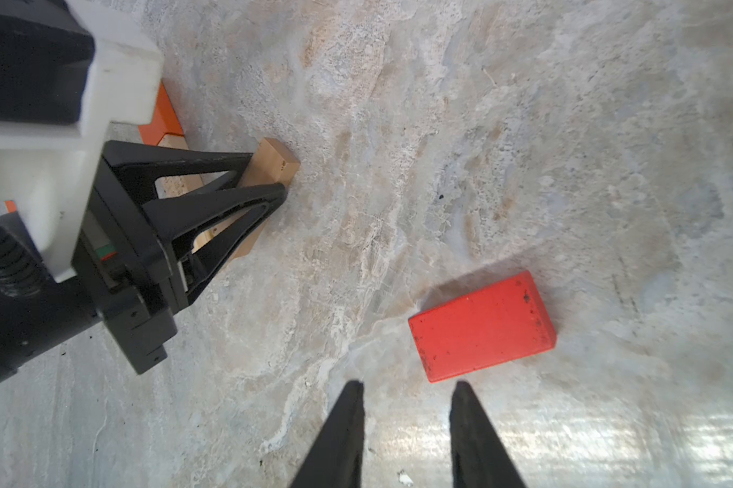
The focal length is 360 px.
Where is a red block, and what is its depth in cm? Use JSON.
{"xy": [492, 326], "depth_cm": 15.8}
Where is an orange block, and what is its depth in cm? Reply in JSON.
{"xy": [163, 124], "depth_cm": 27.7}
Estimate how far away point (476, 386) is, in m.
0.176
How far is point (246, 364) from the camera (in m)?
0.249
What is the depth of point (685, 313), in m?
0.139
